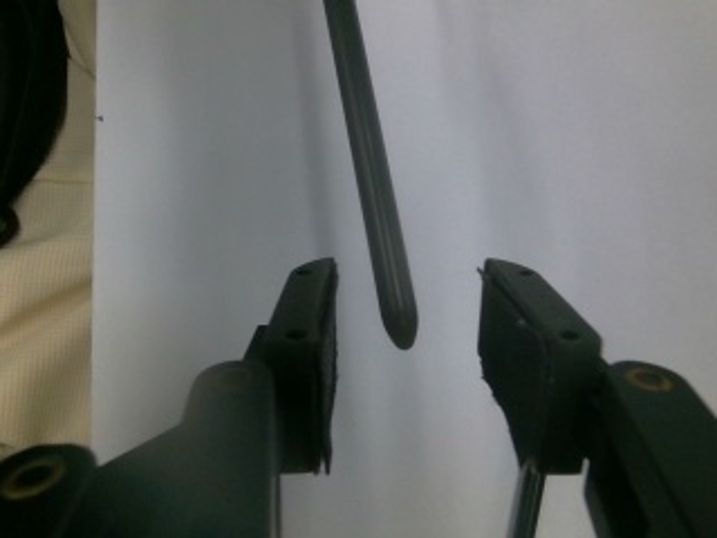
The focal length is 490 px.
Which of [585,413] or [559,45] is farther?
[559,45]

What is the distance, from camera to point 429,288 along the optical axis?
0.182 m

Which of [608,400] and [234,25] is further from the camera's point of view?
[234,25]

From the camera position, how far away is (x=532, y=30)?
0.179 metres

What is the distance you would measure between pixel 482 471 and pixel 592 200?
10.8 centimetres

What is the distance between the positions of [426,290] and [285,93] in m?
0.092

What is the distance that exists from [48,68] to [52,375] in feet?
0.537

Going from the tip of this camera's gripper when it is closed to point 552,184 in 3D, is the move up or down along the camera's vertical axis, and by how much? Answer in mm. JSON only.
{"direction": "up", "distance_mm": 37}

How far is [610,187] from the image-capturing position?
176mm

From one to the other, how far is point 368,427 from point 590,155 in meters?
0.130

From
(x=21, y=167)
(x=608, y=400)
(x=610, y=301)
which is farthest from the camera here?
(x=21, y=167)

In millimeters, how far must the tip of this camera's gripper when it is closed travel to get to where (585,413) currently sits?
49

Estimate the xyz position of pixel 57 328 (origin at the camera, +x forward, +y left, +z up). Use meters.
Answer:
(0.248, 0.152, -0.030)

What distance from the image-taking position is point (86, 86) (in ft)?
0.897

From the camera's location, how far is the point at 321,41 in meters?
0.185

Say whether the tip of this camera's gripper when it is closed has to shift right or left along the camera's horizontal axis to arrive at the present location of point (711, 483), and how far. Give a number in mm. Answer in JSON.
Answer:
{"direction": "right", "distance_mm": 26}

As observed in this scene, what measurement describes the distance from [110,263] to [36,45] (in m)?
0.156

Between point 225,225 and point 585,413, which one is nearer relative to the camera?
point 585,413

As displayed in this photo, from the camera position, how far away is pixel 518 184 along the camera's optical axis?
179 millimetres

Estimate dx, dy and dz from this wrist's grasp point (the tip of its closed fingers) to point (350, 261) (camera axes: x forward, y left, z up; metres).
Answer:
(0.072, 0.014, 0.009)

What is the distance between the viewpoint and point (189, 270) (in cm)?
18.9

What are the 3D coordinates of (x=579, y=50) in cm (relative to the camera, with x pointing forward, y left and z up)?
(17.7, -8.2, 8.1)

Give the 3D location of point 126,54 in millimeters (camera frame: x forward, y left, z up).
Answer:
(192, 91, 84)

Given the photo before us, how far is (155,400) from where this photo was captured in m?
0.190

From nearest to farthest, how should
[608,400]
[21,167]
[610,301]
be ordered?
[608,400]
[610,301]
[21,167]

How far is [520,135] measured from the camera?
0.179m

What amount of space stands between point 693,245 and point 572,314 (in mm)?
130
